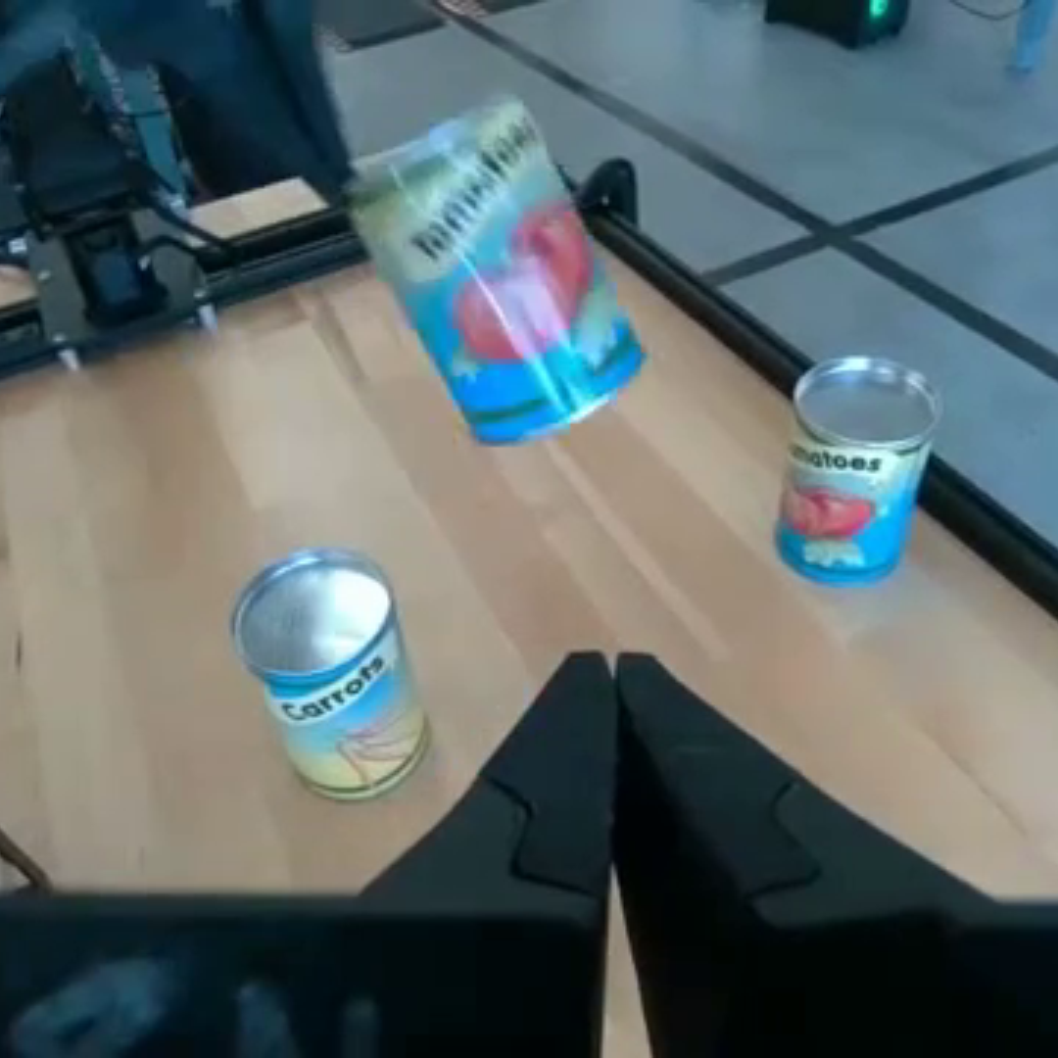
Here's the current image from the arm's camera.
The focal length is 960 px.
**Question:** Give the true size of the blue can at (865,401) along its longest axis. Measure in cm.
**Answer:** 11.4 centimeters

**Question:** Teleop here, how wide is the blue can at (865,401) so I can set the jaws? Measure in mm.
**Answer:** 61 millimeters

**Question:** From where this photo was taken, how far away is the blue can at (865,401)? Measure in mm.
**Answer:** 459 millimeters

